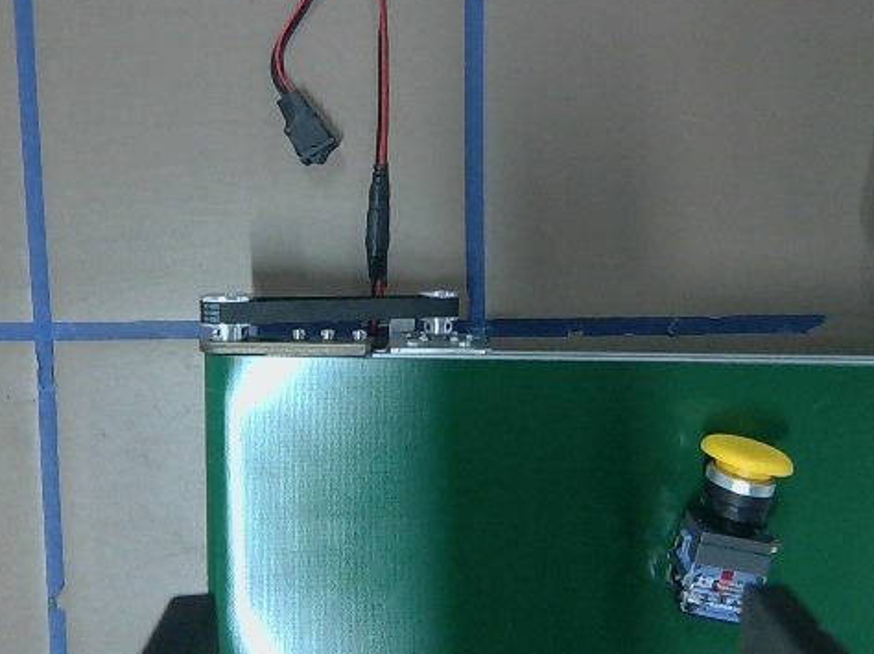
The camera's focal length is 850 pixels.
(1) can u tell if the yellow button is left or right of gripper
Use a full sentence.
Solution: The side of the gripper that the yellow button is on is the right.
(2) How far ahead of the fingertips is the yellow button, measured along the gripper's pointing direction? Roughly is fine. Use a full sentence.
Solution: Depth-wise, along the approach, the yellow button lies in front of the fingers by 21cm.
